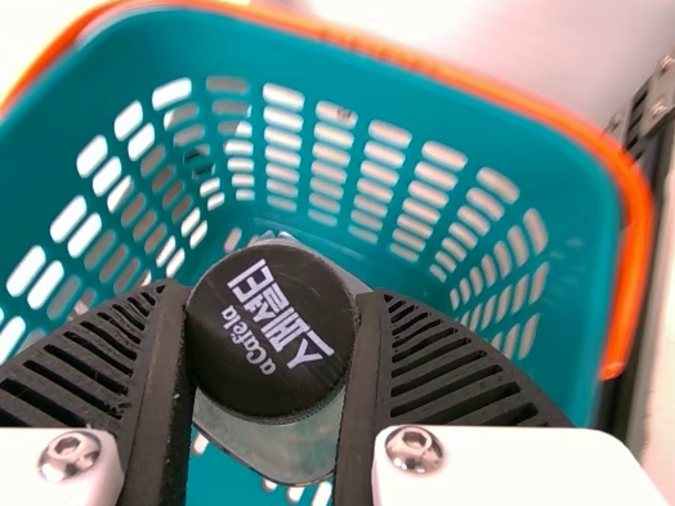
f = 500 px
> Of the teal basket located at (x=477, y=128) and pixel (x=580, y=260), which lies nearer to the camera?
pixel (x=580, y=260)
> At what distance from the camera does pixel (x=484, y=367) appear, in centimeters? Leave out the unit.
9.3
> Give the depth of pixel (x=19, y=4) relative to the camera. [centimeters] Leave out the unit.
48.7
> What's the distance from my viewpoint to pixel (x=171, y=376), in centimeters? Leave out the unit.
8.9
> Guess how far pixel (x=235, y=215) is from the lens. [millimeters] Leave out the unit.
408
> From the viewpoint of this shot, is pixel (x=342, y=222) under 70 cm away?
yes
